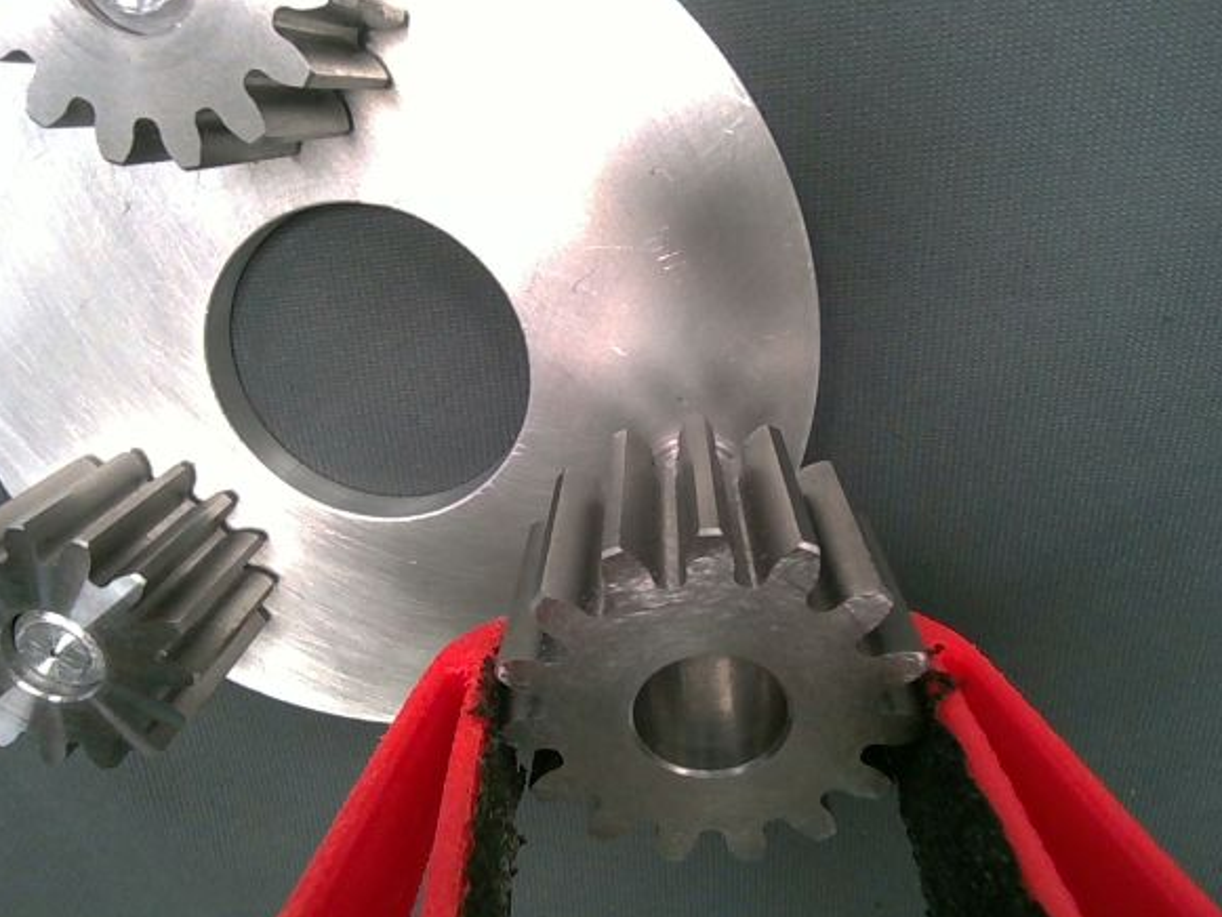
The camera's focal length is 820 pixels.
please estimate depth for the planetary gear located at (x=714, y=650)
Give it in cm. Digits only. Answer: 7.6
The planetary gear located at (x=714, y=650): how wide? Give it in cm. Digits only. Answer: 4.0
